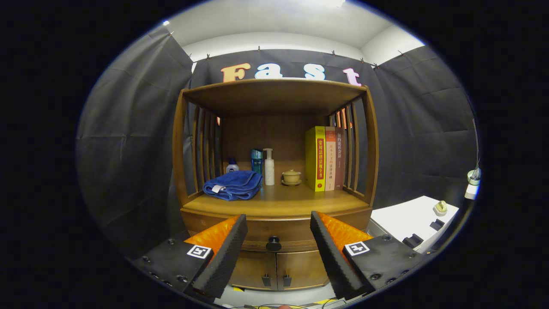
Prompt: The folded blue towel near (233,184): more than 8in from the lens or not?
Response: yes

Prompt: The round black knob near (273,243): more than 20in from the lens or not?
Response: no

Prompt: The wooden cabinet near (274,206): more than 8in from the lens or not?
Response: yes

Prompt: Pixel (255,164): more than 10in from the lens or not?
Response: yes

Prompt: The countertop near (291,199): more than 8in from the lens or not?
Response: yes

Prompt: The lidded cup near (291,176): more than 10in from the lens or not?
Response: yes

